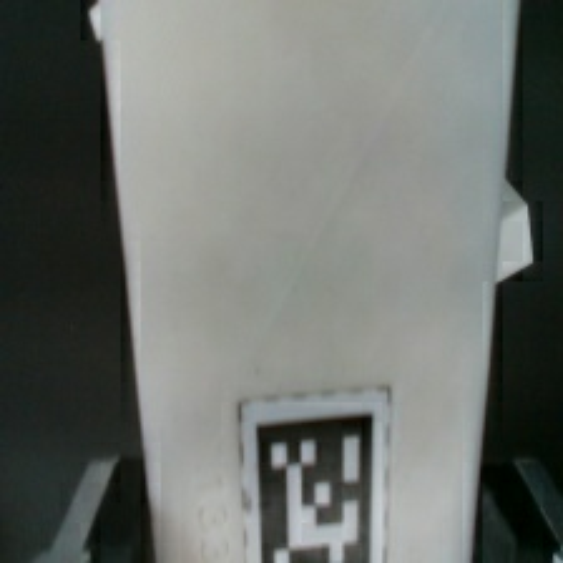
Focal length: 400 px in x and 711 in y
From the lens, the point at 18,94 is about 23cm away.
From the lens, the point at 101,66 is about 22cm away.
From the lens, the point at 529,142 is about 23cm away.
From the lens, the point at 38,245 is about 25cm away.
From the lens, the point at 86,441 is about 29cm away.
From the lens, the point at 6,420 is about 28cm away.
